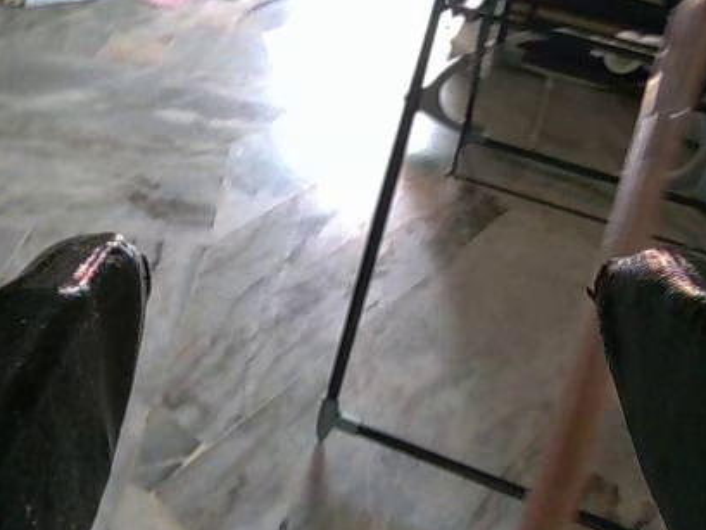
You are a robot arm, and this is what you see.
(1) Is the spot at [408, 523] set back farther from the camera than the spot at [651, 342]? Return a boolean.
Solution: True
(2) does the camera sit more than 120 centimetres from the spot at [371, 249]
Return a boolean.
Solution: False
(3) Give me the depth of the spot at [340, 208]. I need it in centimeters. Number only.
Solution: 129.6
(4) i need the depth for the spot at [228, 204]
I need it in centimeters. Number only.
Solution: 127.0
